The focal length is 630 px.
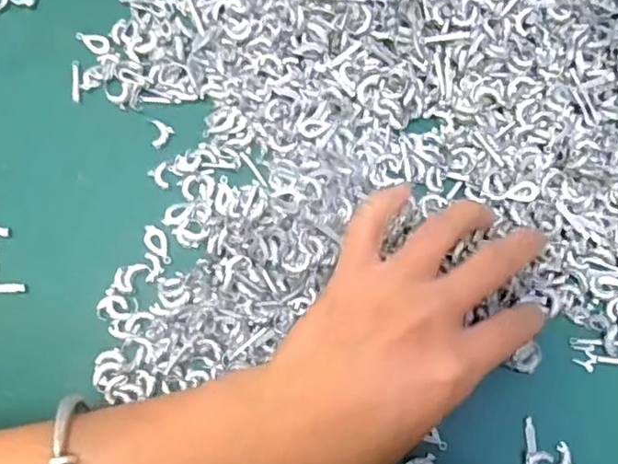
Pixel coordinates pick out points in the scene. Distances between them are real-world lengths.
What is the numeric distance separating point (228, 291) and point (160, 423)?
0.078m

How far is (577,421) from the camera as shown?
0.273m

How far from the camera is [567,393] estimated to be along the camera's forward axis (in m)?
0.277

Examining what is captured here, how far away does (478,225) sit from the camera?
0.262 m

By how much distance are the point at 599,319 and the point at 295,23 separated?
20.6 centimetres

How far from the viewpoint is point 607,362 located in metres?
0.280

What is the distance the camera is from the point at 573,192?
0.296 meters

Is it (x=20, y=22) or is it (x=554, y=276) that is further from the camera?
(x=20, y=22)

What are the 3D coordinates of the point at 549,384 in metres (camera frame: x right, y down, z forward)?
(0.109, 0.069, 0.278)

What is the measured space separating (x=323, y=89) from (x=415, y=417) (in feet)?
0.565

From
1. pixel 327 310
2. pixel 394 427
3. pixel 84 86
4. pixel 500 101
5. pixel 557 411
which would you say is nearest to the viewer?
pixel 394 427

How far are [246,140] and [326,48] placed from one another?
62mm

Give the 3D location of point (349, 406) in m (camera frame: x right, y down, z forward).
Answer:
(0.014, 0.062, 0.221)

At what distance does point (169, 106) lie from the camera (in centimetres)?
33.0

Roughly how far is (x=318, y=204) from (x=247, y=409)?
111 mm

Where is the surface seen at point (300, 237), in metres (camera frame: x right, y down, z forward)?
(-0.004, 0.003, 0.297)

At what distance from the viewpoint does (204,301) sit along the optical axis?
293 millimetres

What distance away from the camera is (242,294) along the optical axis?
0.292 m

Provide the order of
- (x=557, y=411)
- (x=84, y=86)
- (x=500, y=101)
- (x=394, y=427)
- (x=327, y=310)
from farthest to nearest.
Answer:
(x=84, y=86) → (x=500, y=101) → (x=557, y=411) → (x=327, y=310) → (x=394, y=427)

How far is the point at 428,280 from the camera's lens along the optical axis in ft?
0.775

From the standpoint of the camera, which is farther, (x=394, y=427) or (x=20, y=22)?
(x=20, y=22)

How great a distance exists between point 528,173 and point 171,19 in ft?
0.646
